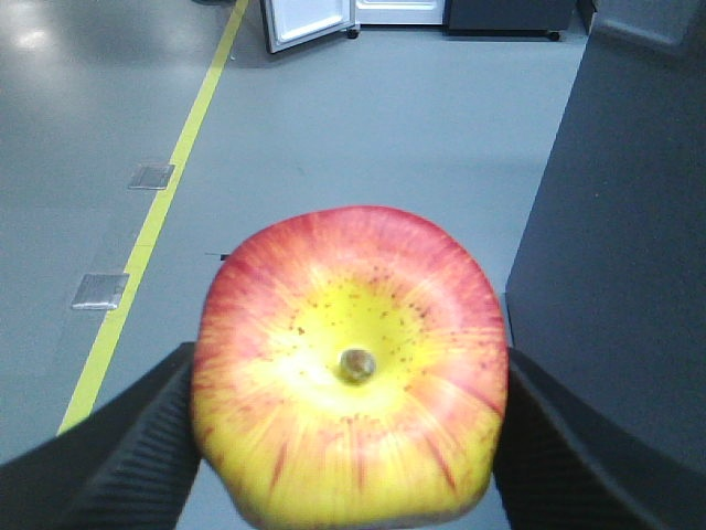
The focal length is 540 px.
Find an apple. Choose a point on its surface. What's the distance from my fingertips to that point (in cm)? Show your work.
Where the fingertips would meet: at (351, 384), depth ~ 12.0 cm
Apple: at (349, 392), depth ~ 10.7 cm
Ahead = object depth - fingertip depth = 10.7 - 12.0 = -1.3 cm
Right of the fingertips ~ 0.0 cm
Down from the fingertips ~ -0.2 cm
Straight-line distance = sqrt(ahead**2 + right**2 + down**2) = sqrt((-1.3)**2 + 0.0**2 + (-0.2)**2) = 1.3 cm
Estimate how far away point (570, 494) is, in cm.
6.7
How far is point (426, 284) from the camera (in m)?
0.12
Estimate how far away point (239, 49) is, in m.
2.22
